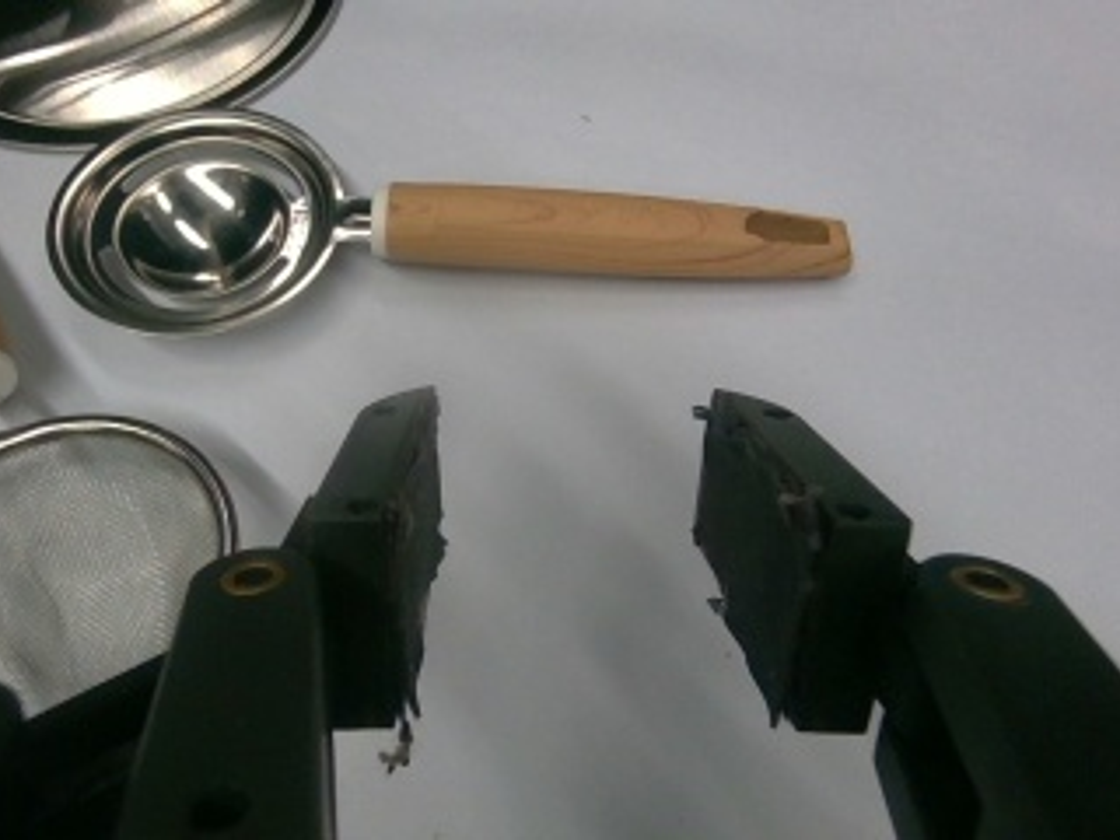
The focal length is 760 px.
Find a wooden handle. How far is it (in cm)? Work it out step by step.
Location: (519, 229)
Endpoints: (375, 220), (847, 246)
Span in pixels = sqrt((847 - 375)^2 + (246 - 220)^2) = 473 px
Actual span ≈ 11.9 cm
Distance = focal length * actual span / span in pixels = 760 * 11.9 / 473 = 19.1 cm
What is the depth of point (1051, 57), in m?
0.237
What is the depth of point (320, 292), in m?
0.200
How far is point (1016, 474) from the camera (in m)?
0.182
